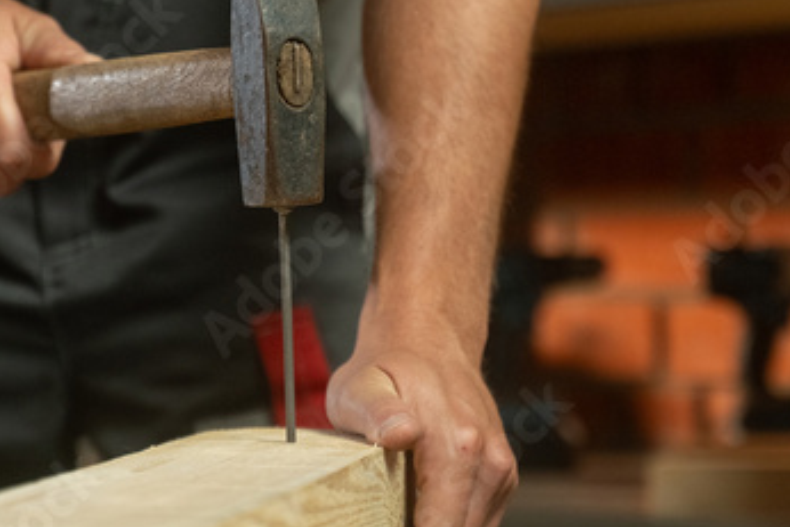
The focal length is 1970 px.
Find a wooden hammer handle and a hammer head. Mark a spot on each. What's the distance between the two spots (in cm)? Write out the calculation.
Wooden hammer handle: at (126, 94), depth: about 79.2 cm
Hammer head: at (277, 62), depth: about 73.0 cm
Offset across the image: about 6.4 cm
Depth offset = 79.2 - 73.0 = 6.2 cm
Distance = sqrt(offset across the image^2 + depth offset^2) = sqrt(6.4^2 + 6.2^2) = 8.9 cm
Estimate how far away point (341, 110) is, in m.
0.975
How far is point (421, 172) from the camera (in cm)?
91.3
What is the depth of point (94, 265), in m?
0.923
